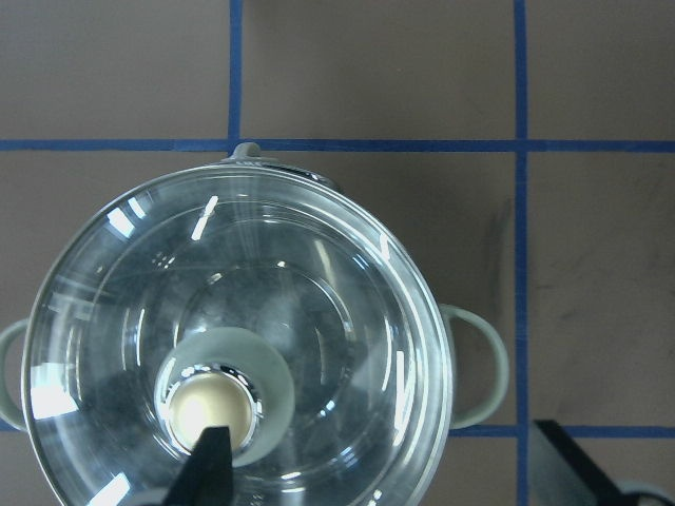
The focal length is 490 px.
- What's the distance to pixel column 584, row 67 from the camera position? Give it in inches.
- The camera is 16.2 in from pixel column 584, row 67.
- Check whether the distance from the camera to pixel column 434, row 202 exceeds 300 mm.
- yes
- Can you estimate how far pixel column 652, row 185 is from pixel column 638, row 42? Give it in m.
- Around 0.122 m, point to point.
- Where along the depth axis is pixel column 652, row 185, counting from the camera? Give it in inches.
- Estimated at 16.1 in.
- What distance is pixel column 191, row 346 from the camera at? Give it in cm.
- Roughly 24.2 cm from the viewpoint.
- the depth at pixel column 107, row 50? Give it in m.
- It's 0.415 m away.
